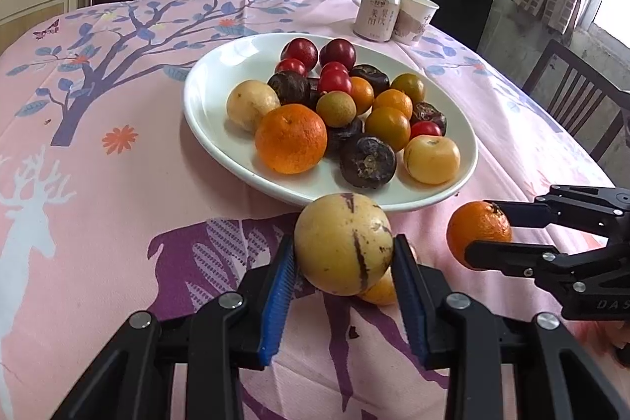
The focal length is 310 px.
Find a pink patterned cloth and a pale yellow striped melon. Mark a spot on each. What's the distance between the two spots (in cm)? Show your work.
Pink patterned cloth: pixel (99, 239), depth ≈ 14.0 cm
Pale yellow striped melon: pixel (343, 244), depth ≈ 10.2 cm
Gap in the image plane ≈ 15.0 cm
Depth gap = 14.0 − 10.2 = 3.8 cm
Total distance = √(gap in the image plane² + depth gap²) = √(15.0² + 3.8²) = 15.5 cm
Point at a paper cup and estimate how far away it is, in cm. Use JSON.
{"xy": [415, 17], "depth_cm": 46.1}
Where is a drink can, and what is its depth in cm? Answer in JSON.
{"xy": [378, 12], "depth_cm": 44.0}
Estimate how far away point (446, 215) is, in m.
0.23
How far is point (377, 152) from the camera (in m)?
0.21
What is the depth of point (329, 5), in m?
0.56
